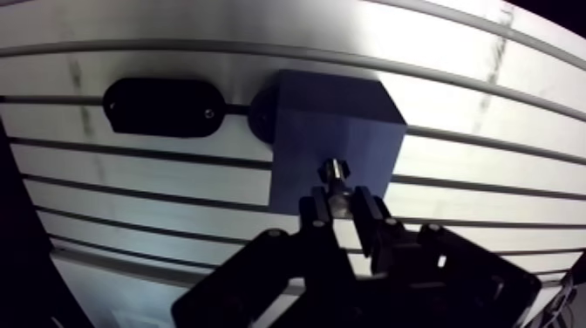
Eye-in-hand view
In this picture, how far from the camera is the blue block at pixel 340,122 in cm? Leave out the unit.
Answer: 18.2
Which is the more distant of the slotted table at pixel 488,174 and the black oblong holder at pixel 161,107?
Answer: slotted table
What depth would a depth sensor at the camera report for the surface at 202,198 in cm? Leave out the unit.
Answer: 31.7
What is the distance between the camera and the surface at 486,118 in cm? Leave out the unit.
Answer: 24.6
The surface at 358,60 is how far from the camera in cm? Leave out the unit.
Answer: 23.3
Please determine how far apart the black oblong holder at pixel 161,107 and the slotted table at pixel 488,174 are. (in cm) Leave out the unit.
Answer: 30.0
Less than 40cm from the camera: is that where the surface at 438,25 is?
Answer: Yes.
